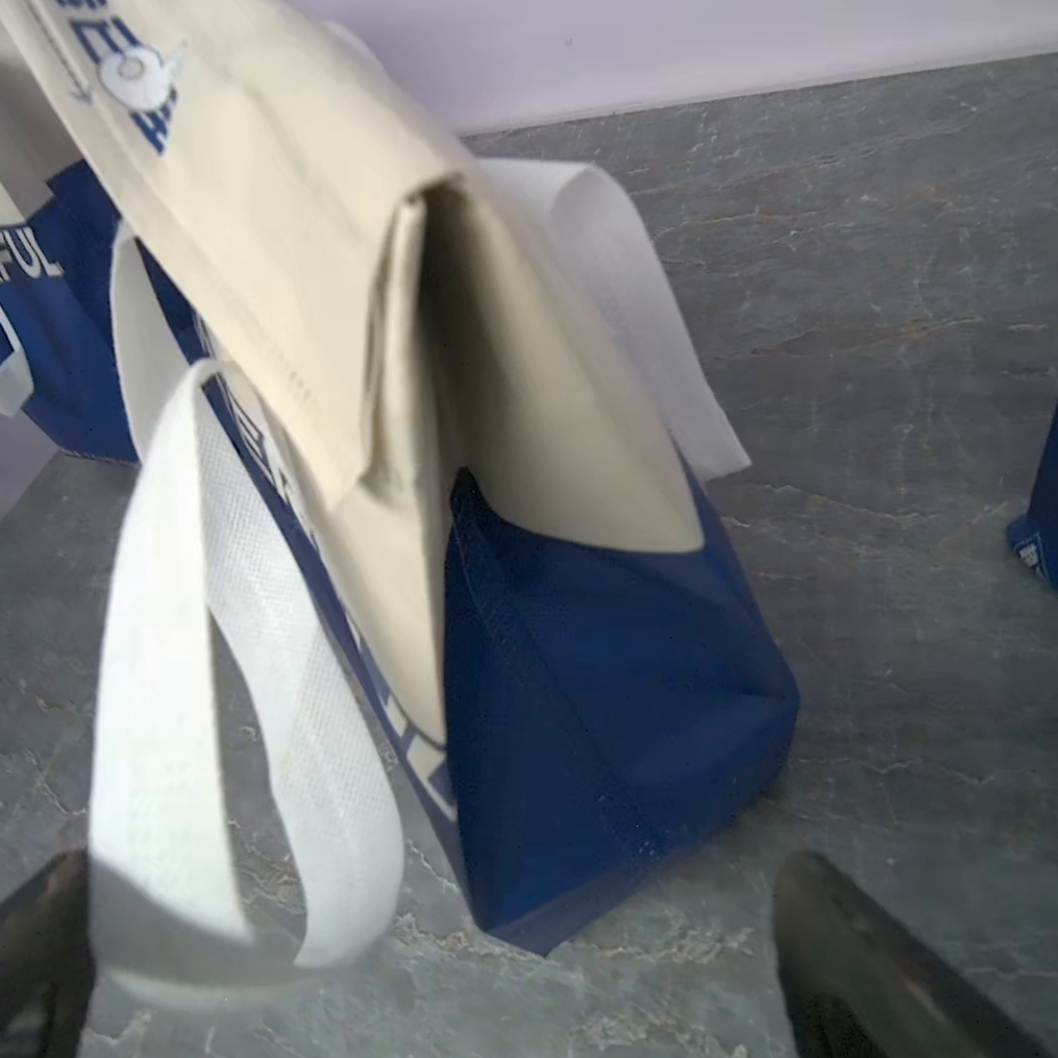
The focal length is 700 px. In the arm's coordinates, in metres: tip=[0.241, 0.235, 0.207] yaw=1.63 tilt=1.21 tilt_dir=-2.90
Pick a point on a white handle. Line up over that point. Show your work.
White handle: at (138, 828)
Where the gripper would land: (692, 1042)
Error right in the image ≈ -0.029 m
Error up in the image ≈ 0.005 m
Image right, in the arm's axes = (cos(yaw), sin(yaw)) = (cos(1.63), sin(1.63)) = (-0.059, 0.998)
Image up, in the arm's axes = (-sin(yaw), cos(yaw)) = (-0.998, -0.059)
Move = error right × image right + error up × image up = -0.029 × (-0.059, 0.998) + 0.005 × (-0.998, -0.059) = (-0.003, -0.029) m
New position = tip + move = (0.241, 0.235) + (-0.003, -0.029) = (0.238, 0.206) m
Length of the move = √((-0.003)² + (-0.029)²) = 0.029 m
Lined up to begin with (within 0.02 m)? 0.029 ≥ 0.02, so no
